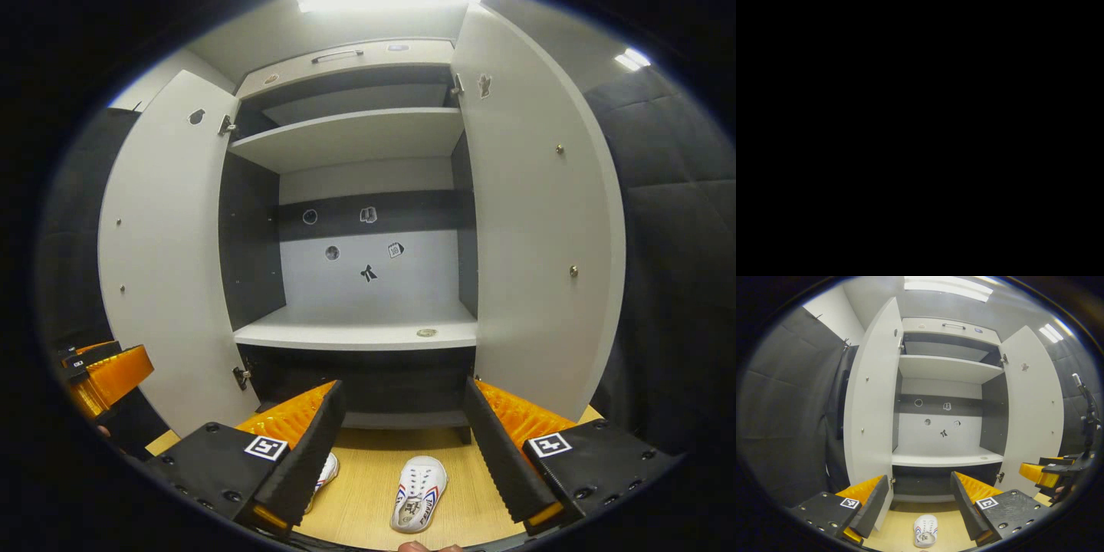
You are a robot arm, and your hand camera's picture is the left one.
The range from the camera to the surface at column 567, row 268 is 12.3 centimeters.
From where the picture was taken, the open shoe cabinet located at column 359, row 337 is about 38.7 centimeters away.
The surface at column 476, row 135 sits 26.3 centimeters from the camera.
